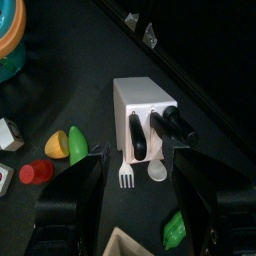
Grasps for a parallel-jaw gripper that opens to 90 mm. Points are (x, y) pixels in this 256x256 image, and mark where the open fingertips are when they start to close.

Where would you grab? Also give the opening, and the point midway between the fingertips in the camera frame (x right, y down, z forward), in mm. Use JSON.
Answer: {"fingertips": [[38, 152], [38, 192]], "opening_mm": 49, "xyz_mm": [-148, 50, 257]}

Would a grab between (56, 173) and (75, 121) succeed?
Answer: No

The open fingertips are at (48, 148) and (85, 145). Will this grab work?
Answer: No

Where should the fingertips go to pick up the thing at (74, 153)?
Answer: [[58, 126], [76, 167]]

